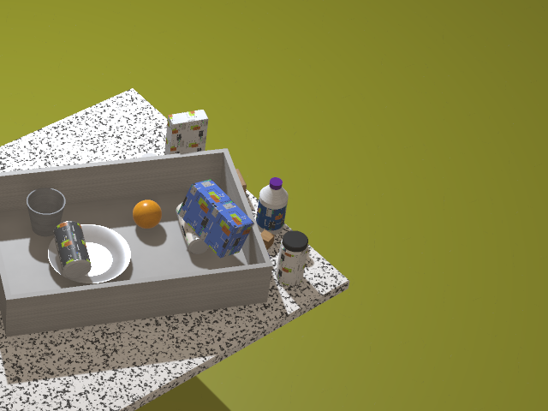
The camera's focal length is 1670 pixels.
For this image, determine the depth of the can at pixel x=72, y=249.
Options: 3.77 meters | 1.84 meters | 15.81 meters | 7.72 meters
3.77 meters
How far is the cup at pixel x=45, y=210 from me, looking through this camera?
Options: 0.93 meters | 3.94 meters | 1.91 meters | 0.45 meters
3.94 meters
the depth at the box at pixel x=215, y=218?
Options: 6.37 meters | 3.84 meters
3.84 meters
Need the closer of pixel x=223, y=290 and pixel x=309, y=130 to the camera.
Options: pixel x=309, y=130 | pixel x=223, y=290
pixel x=223, y=290
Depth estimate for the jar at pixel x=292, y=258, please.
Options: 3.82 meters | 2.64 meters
3.82 meters
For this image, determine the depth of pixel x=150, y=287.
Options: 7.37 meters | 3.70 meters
3.70 meters
